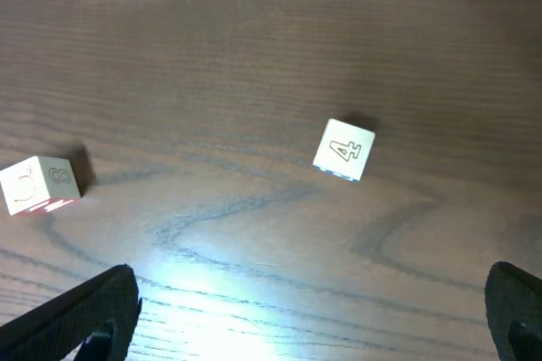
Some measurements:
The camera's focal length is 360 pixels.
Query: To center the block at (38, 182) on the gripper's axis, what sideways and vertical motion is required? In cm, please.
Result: 17.4 centimetres left, 3.7 centimetres down
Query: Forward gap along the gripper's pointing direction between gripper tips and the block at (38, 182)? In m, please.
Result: about 0.130 metres
